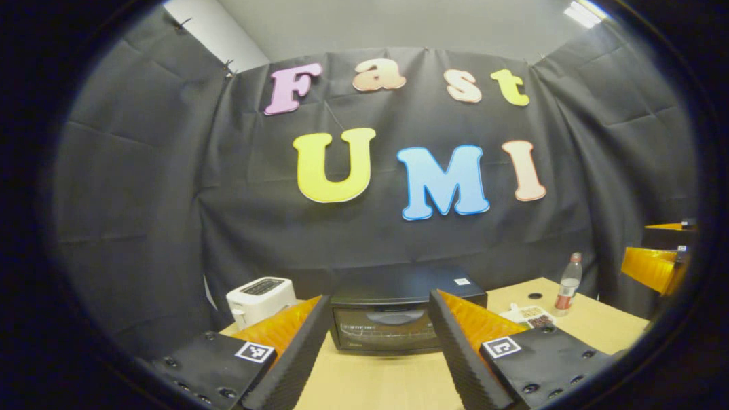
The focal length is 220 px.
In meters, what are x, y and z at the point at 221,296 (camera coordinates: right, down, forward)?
(-0.693, 0.507, 0.793)

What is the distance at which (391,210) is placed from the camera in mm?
835

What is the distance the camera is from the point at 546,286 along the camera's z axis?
56.7cm

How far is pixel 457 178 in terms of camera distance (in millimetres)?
824

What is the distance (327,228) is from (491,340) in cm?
80.0

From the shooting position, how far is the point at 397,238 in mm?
825

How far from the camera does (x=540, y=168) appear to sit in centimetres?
77.0

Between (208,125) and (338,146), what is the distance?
72.9cm

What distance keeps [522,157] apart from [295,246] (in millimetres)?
1102

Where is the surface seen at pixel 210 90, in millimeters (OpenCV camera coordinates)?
(-878, -710, 814)

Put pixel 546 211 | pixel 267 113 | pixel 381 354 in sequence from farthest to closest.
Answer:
pixel 267 113 → pixel 546 211 → pixel 381 354

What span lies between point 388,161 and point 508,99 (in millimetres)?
801

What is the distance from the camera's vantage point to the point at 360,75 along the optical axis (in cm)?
93.0

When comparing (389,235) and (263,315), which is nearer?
(263,315)

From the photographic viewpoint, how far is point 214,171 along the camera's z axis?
835 millimetres

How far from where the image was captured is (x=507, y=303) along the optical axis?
56.1 cm

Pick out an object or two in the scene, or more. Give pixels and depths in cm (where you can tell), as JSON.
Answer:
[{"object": "plastic bottle", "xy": [568, 284]}, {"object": "oven", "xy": [386, 328], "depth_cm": 41.4}]

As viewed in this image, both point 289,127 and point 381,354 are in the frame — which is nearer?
point 381,354
